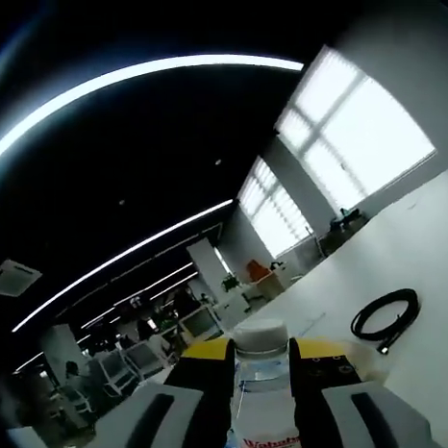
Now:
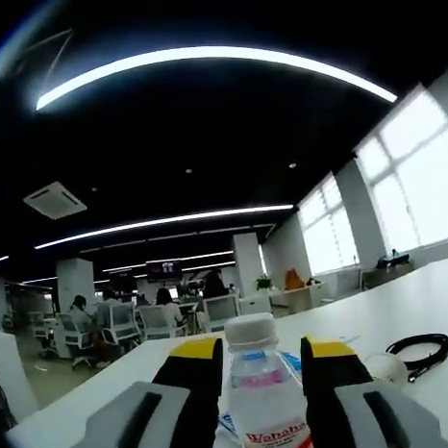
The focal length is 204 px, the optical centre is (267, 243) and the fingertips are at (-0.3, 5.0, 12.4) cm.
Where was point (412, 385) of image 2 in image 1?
[387, 358]
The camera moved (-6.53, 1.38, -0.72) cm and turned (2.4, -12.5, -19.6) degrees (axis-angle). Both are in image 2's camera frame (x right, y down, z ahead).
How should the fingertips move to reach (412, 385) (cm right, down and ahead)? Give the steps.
In image 1: (387, 358)
Lens distortion: too large to triangulate
Depth by eye ≈ 17.9 cm
Right of the camera ≈ 21.0 cm
Down from the camera ≈ 20.5 cm
From the fingertips = (right, down, depth) − fingertips = (21.0, 20.5, 17.9) − (-0.3, 5.0, 12.4) = (21.3, 15.5, 5.5) cm
Would closing now pinch that exact spot? no
